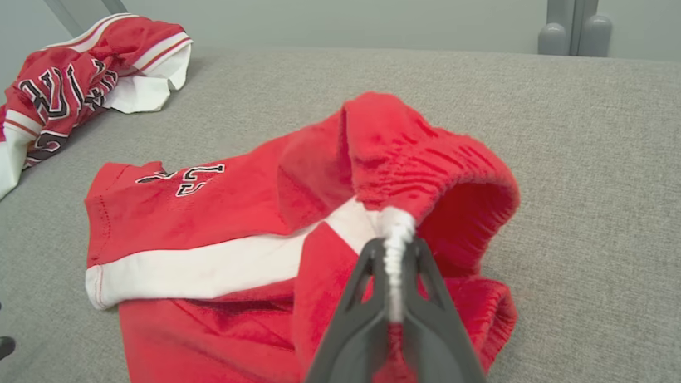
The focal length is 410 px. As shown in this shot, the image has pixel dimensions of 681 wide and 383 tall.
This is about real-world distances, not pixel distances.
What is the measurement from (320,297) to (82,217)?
291mm

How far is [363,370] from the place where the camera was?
2.58 inches

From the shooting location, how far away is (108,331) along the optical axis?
250mm

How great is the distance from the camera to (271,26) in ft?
2.709

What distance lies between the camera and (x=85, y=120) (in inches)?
17.59

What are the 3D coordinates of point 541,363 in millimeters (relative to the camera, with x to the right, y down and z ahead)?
(84, 72, 160)

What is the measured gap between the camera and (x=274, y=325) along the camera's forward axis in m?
0.184

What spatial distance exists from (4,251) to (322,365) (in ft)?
1.276

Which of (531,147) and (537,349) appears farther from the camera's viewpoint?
(531,147)

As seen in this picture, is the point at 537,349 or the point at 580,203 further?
the point at 580,203

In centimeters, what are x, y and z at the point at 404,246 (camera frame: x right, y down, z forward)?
(1.5, 1.3, 9.2)

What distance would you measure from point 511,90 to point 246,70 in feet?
0.895

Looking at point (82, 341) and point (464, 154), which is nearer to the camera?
point (464, 154)

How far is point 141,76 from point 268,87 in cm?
16.0

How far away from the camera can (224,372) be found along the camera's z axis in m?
0.183

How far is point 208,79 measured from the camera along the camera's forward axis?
44.9 centimetres

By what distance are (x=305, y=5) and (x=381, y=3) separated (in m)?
0.150

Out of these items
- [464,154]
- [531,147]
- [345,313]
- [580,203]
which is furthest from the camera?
[531,147]

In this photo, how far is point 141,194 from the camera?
25.7 centimetres

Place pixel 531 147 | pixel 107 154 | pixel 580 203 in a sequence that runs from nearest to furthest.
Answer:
pixel 580 203 < pixel 531 147 < pixel 107 154

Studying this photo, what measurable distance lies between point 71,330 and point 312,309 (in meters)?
0.219

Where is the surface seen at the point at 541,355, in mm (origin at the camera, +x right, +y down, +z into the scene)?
(85, 69, 162)

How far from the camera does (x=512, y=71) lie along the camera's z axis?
1.042 feet
